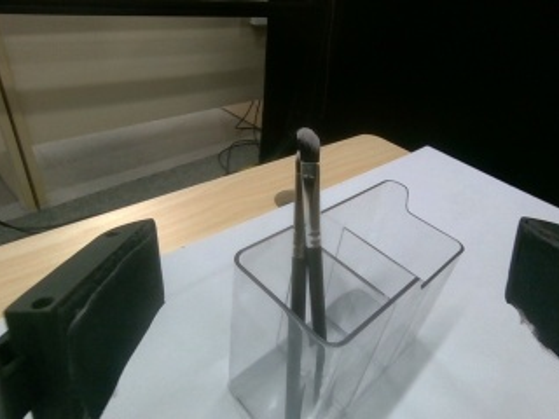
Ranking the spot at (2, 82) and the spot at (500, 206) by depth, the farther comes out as the spot at (2, 82).
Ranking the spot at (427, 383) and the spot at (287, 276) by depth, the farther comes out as the spot at (427, 383).
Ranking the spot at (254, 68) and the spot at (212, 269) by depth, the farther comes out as the spot at (254, 68).
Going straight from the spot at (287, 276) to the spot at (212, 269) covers 11.8 centimetres.
